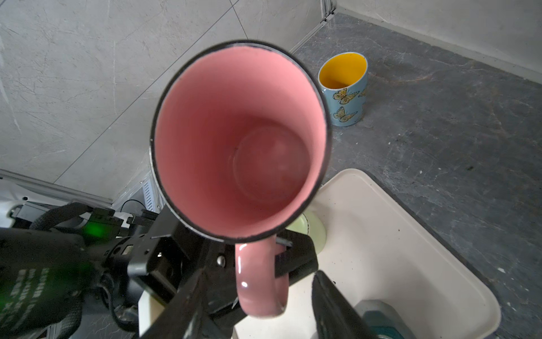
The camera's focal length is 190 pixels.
Seen from the wrist camera, should the robot steer its gripper left or right to approach the blue mug?
Right.
Which direction, right or left, do you sweep the blue mug to get it farther from the gripper, as the camera sees it?
Right.
